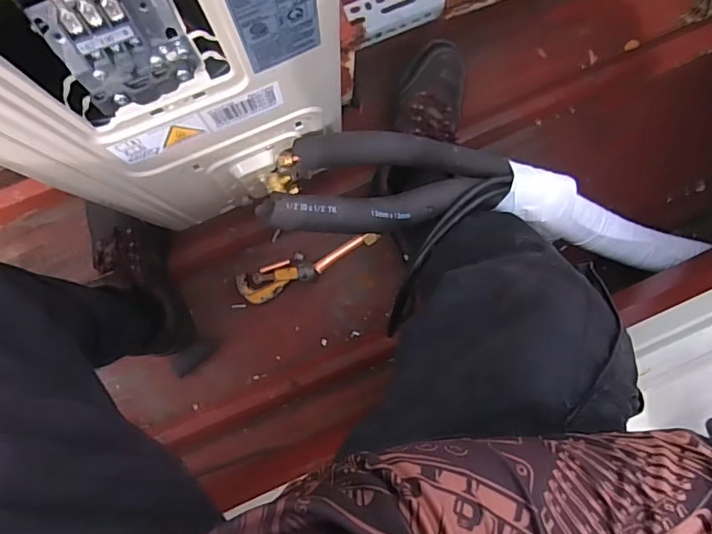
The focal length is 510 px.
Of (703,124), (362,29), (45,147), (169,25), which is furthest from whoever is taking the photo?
(703,124)

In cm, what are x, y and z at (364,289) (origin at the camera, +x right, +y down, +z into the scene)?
(1.7, 3.8, 87.7)

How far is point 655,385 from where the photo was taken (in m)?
0.457

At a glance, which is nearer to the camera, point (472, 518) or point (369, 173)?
point (472, 518)

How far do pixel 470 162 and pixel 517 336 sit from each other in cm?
28.5

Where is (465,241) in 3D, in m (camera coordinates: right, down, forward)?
(0.114, -0.027, 0.526)

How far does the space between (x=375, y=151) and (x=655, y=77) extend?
2.016 ft

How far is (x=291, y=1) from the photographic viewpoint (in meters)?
0.318

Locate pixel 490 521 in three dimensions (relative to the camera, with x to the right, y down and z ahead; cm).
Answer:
(6.4, 12.1, 23.8)

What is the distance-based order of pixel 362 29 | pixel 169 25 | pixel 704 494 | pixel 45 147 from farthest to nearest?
1. pixel 362 29
2. pixel 45 147
3. pixel 169 25
4. pixel 704 494

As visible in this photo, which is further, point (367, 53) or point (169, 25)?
point (367, 53)

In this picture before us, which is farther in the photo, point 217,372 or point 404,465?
point 217,372

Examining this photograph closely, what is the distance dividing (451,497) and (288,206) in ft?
1.145

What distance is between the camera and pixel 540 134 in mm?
867

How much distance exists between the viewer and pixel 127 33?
30.2 centimetres

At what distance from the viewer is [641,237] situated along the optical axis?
0.688m

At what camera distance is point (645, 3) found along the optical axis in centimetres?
84.1

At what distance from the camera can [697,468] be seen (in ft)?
0.892

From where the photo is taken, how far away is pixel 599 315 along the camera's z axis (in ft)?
1.232

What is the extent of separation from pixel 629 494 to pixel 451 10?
67.1 centimetres

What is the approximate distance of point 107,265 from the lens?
2.555 feet

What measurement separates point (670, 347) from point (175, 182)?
1.651 ft

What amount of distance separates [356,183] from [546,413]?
1.922 feet
